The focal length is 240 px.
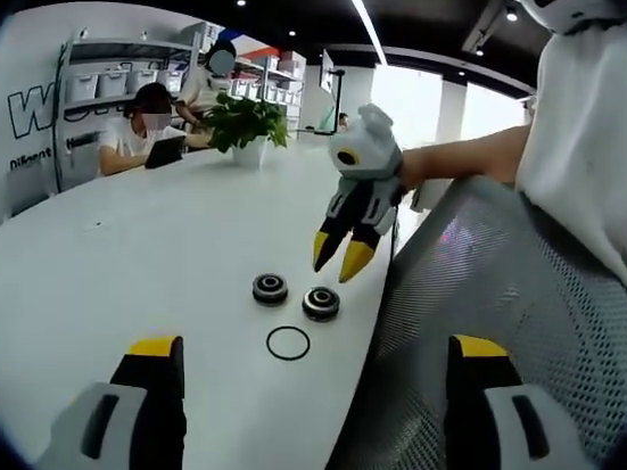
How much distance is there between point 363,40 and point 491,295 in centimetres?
546.5

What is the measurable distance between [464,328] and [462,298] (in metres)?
0.036

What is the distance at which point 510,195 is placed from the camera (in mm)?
190

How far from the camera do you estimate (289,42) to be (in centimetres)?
393.8

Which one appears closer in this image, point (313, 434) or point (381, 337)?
point (313, 434)

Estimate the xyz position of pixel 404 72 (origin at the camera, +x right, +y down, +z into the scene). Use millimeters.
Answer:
(2090, -3820, 4398)

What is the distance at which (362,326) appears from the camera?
257mm

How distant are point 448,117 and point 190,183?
5.735 metres

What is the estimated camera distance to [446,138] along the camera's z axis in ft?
15.184

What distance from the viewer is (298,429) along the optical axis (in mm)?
146

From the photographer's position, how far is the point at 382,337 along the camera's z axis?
26.3 centimetres

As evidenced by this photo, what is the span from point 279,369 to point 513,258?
0.229 m

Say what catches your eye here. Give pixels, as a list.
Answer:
- grey mesh chair [502, 294]

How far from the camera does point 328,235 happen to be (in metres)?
0.299

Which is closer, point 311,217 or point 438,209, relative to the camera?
point 438,209

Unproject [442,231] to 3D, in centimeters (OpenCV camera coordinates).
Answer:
(17.5, -0.4, 29.5)

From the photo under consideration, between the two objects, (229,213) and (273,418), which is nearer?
(273,418)

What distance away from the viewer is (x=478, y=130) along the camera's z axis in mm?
4251
